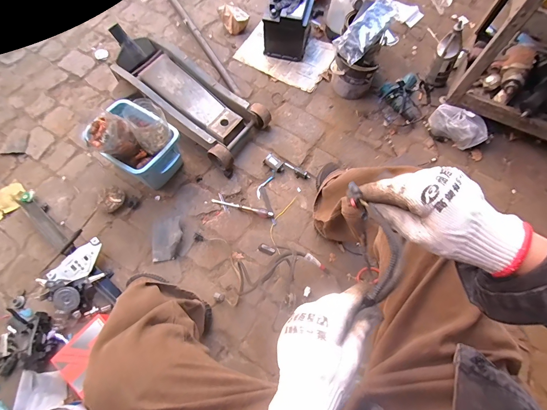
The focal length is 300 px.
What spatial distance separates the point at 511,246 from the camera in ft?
0.857

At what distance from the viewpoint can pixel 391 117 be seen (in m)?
1.103

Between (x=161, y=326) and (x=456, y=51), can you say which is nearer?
(x=161, y=326)

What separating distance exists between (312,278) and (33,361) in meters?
0.785

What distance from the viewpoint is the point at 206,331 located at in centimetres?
83.5

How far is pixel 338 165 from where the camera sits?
103.0 centimetres

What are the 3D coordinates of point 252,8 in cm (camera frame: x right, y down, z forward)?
(-9.1, -84.5, 127.6)

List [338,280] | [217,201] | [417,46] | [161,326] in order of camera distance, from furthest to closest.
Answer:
[417,46] → [217,201] → [338,280] → [161,326]

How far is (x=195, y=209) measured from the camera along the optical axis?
977 mm

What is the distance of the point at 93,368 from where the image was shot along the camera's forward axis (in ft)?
1.330

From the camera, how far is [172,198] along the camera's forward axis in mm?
996

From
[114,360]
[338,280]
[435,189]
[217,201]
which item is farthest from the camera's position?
[217,201]

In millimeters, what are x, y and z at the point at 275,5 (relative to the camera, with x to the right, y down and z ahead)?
(6, -698, 1037)

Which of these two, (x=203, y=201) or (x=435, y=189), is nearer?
(x=435, y=189)

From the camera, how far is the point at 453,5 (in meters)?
1.240

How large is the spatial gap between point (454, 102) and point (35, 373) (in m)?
1.502

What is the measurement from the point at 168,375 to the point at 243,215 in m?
0.616

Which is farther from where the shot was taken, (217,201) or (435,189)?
(217,201)

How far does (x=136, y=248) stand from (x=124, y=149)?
310mm

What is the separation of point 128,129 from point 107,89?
1.419 feet

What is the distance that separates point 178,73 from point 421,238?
1010 millimetres

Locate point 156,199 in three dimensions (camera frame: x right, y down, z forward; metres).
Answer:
(-0.393, -0.018, 0.996)

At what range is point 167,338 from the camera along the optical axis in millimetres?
455
